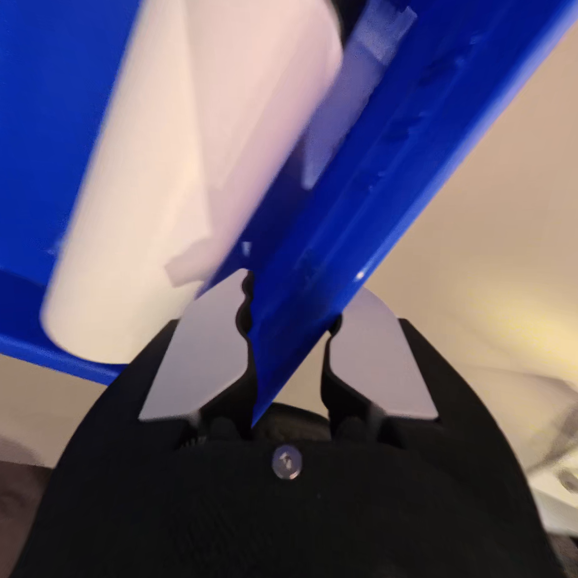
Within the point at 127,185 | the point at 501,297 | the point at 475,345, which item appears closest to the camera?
the point at 127,185

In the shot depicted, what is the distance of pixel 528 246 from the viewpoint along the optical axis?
7.78 inches

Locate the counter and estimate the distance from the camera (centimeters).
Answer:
(477, 246), 19.6 centimeters

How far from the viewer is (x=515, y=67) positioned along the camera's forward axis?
2.75 inches

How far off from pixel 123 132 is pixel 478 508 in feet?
0.474

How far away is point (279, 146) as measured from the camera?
0.103 meters

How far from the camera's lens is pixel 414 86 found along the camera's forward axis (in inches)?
4.28

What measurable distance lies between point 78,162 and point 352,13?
17.0cm

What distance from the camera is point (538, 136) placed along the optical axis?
6.37 inches

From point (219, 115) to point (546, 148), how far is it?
0.702 feet

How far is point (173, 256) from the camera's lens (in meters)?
0.113

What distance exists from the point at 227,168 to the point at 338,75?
0.317ft

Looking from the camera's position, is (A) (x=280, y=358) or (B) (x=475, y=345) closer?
(A) (x=280, y=358)

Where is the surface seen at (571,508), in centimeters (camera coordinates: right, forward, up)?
(56.7, 50.4, -44.0)

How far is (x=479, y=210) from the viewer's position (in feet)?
0.599

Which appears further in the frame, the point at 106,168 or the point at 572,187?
the point at 572,187

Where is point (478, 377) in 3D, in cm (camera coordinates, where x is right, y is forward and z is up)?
(20.0, 26.5, -9.3)

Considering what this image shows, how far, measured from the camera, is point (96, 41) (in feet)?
0.424
